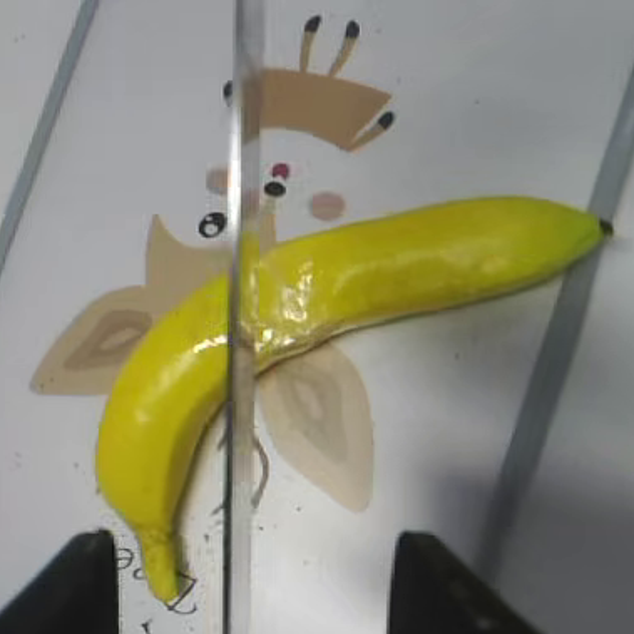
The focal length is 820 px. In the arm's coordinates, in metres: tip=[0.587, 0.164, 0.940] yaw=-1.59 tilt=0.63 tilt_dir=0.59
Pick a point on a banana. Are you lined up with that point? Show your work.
Banana: pixel (367, 285)
Going straight down, the gripper lands at: (427, 549)
Error right in the image ≈ -0.010 m
Error up in the image ≈ 0.078 m
Image right, in the arm's axes = (cos(yaw), sin(yaw)) = (cos(-1.59), sin(-1.59)) = (-0.019, -1.000)
Image up, in the arm's axes = (-sin(yaw), cos(yaw)) = (1.000, -0.019)
Move = error right × image right + error up × image up = -0.010 × (-0.019, -1.000) + 0.078 × (1.000, -0.019) = (0.078, 0.009) m
Goal = tip + move = (0.587, 0.164) + (0.078, 0.009) = (0.665, 0.173) m
Length of the move = √(0.078² + 0.009²) = 0.079 m
Lined up (within 0.02 m)? 0.079 ≥ 0.02, so no
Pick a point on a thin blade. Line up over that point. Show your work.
Thin blade: pixel (243, 251)
Going straight down, the gripper lands at: (427, 549)
Error right in the image ≈ -0.059 m
Error up in the image ≈ 0.099 m
Image right, in the arm's axes = (cos(yaw), sin(yaw)) = (cos(-1.59), sin(-1.59)) = (-0.019, -1.000)
Image up, in the arm's axes = (-sin(yaw), cos(yaw)) = (1.000, -0.019)
Move = error right × image right + error up × image up = -0.059 × (-0.019, -1.000) + 0.099 × (1.000, -0.019) = (0.100, 0.057) m
Goal = tip + move = (0.587, 0.164) + (0.100, 0.057) = (0.687, 0.221) m
Length of the move = √(0.100² + 0.057²) = 0.115 m
Lined up to begin with (within 0.02 m)? 0.115 ≥ 0.02, so no
